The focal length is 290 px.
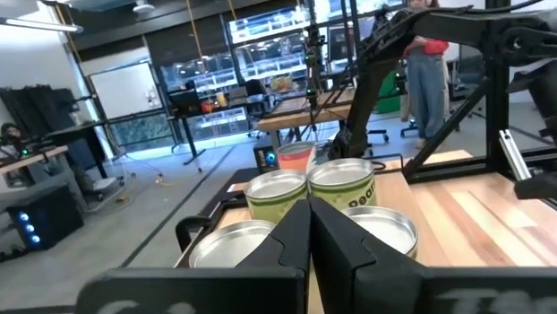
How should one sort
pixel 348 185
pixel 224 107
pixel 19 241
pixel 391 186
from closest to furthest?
1. pixel 348 185
2. pixel 391 186
3. pixel 19 241
4. pixel 224 107

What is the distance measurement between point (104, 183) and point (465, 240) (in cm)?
421.1

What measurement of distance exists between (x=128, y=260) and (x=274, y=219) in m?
2.443

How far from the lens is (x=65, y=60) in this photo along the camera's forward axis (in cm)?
458.1

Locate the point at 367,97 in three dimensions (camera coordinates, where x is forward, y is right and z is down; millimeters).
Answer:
(614, 189, -126)

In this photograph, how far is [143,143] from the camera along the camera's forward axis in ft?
16.817

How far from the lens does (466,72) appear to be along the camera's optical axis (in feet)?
11.827

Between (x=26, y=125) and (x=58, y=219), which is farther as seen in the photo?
(x=26, y=125)

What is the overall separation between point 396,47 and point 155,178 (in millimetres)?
4224

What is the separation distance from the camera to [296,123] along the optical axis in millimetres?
2029

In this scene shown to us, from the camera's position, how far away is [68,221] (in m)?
2.965

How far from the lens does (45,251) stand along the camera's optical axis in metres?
2.724

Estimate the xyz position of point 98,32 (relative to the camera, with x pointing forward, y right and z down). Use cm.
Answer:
(486.7, -301.6, -208.3)

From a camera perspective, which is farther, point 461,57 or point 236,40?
point 236,40

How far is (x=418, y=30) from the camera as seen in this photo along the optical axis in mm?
456

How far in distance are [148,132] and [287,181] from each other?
5352mm

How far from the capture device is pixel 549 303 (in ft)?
0.117

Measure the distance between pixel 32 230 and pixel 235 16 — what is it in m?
3.975

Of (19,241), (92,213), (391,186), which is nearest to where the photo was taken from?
(391,186)

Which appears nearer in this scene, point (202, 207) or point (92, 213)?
point (202, 207)

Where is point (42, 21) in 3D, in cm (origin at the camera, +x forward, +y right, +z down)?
(414.5, -336.8, -193.6)

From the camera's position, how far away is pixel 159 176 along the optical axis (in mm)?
4295

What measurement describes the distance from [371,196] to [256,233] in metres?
0.131
